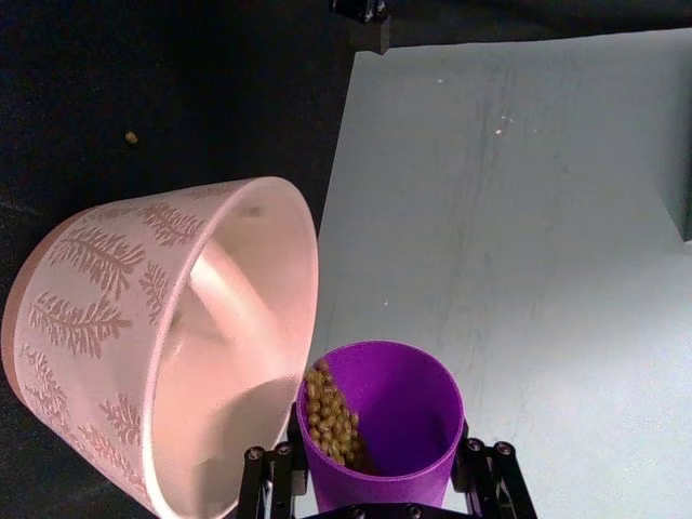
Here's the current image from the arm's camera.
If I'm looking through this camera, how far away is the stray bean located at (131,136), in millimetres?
187 millimetres
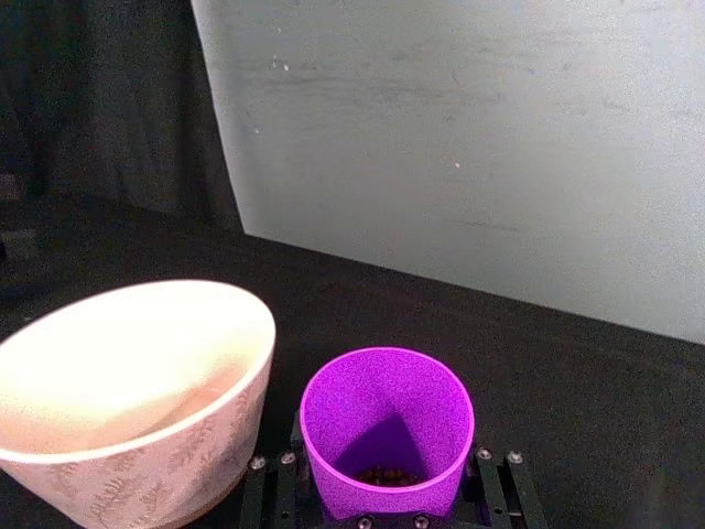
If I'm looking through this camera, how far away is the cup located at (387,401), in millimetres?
162 millimetres
